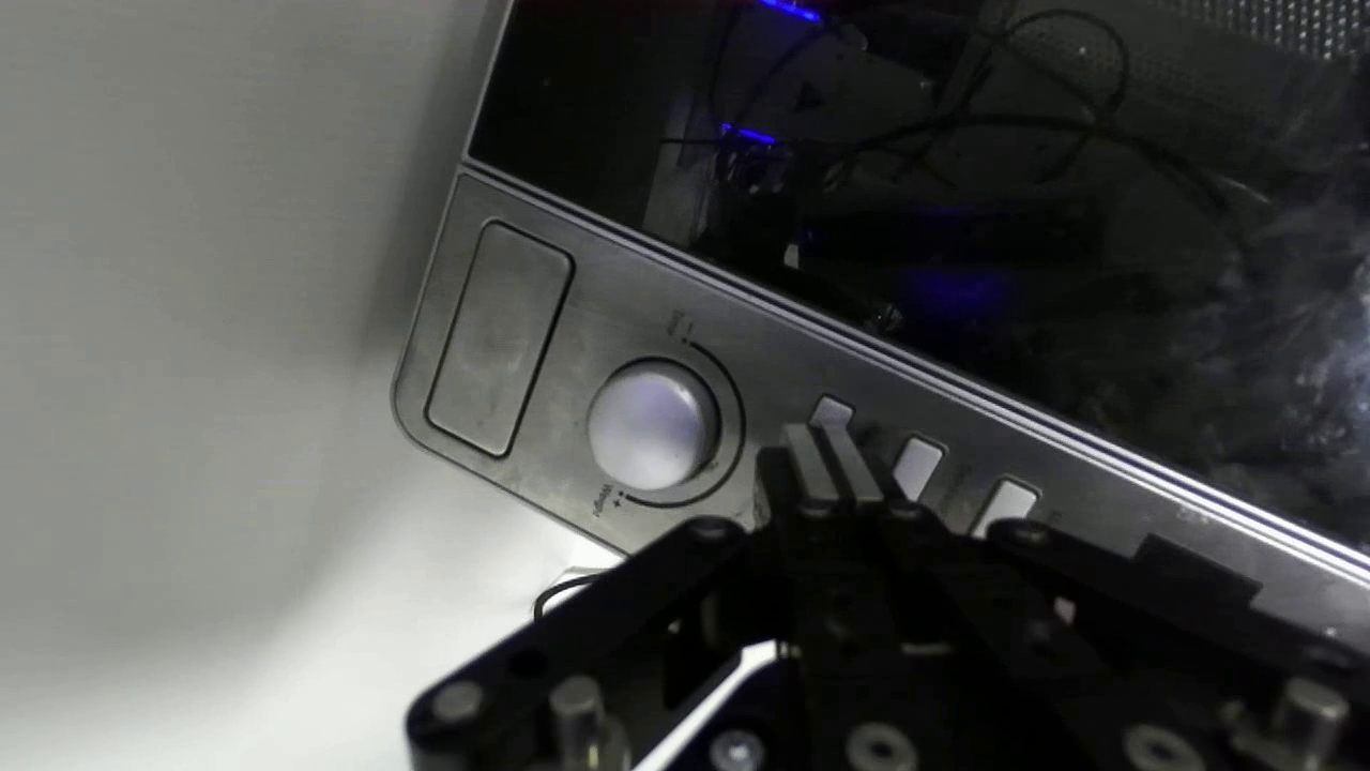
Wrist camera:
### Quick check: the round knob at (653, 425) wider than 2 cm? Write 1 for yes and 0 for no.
1

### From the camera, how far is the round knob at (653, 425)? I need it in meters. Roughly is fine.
It's 0.19 m away.

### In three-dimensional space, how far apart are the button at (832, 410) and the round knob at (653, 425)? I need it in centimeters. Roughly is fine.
They're about 4 cm apart.

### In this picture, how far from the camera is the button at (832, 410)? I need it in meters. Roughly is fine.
Estimated at 0.18 m.

